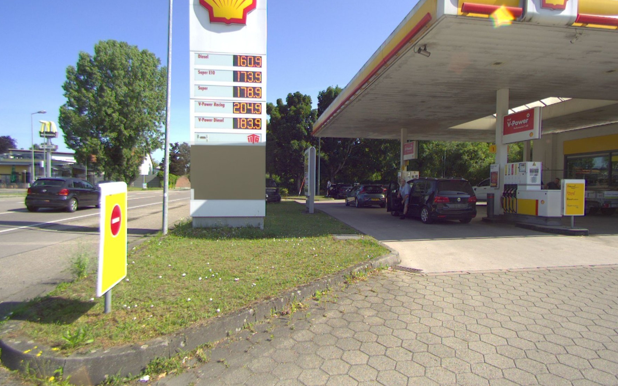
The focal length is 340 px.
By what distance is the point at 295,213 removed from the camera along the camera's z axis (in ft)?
39.3

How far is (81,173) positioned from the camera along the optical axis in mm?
67164

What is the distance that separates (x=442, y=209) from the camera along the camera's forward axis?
11.5 metres

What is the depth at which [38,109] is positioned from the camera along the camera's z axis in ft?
101

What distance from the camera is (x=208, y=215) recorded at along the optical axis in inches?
368

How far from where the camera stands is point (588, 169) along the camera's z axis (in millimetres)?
21745

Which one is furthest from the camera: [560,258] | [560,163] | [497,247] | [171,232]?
[560,163]

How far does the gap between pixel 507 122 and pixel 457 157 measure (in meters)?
21.9

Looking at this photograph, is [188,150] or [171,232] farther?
[188,150]

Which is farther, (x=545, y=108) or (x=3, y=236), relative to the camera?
(x=545, y=108)

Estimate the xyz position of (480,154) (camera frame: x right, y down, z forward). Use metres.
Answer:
(16.82, -3.64, 33.46)

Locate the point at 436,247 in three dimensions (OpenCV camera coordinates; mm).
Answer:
(2612, 1079, 6998)

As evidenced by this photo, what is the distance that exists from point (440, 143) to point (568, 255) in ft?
105

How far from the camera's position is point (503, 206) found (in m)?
12.2

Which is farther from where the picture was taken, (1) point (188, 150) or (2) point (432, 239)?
(1) point (188, 150)

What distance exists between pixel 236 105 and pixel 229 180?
1950 mm

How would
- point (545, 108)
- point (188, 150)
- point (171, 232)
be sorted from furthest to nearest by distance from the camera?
point (545, 108), point (188, 150), point (171, 232)

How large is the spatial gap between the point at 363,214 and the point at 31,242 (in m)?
9.85

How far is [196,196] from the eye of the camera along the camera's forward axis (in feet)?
30.2

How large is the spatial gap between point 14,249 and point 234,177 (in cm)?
476

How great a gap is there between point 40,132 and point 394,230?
50.1 m

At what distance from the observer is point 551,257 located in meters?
6.04

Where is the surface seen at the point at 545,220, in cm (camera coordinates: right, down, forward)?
(696, 79, 1004)
